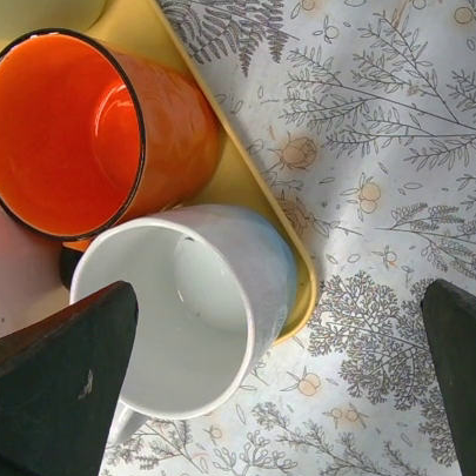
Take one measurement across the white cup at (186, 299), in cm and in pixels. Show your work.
Real size ≈ 8.3 cm
Edges: (163, 213), (216, 406)
Size in pixels = √((216 − 163)² + (406 − 213)²) = 200 px
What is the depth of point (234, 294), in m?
0.292
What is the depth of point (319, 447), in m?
0.304
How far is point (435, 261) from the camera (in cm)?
26.9
